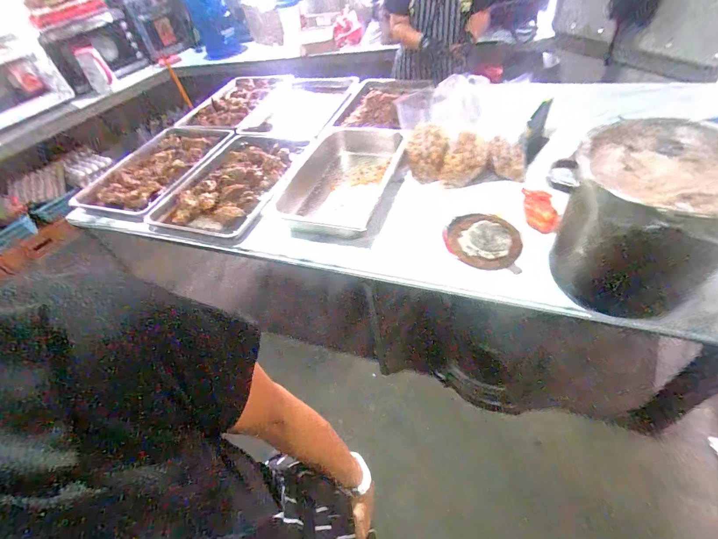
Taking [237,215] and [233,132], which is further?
[233,132]

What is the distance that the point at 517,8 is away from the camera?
166.2cm

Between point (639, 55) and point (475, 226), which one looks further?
point (639, 55)

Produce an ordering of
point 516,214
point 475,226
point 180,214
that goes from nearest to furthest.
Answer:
point 475,226
point 516,214
point 180,214

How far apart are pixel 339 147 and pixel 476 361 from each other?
987mm

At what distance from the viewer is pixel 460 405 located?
136.8 centimetres

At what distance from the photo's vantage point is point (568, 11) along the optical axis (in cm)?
203.1

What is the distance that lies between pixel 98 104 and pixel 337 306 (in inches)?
79.26

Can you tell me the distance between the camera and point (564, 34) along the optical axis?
1.966 m

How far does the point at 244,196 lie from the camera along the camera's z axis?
113.6 cm

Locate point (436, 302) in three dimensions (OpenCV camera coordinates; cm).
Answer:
(30.4, 13.0, 131.5)

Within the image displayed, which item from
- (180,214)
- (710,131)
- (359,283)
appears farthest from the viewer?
(359,283)

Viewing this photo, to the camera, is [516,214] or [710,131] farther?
[516,214]

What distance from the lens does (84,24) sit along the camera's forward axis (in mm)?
1584

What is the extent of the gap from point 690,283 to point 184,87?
9.188 ft

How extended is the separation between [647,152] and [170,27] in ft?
8.451

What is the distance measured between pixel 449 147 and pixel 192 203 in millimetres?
881

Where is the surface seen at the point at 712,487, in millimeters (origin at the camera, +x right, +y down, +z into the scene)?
(1066, 659, 1014)

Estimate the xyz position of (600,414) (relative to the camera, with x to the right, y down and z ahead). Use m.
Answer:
(0.868, 0.522, 1.208)

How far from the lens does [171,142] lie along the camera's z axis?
140.9cm

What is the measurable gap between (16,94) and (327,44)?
176.6 cm

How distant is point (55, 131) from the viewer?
2077mm

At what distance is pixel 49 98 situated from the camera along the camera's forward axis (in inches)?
74.66
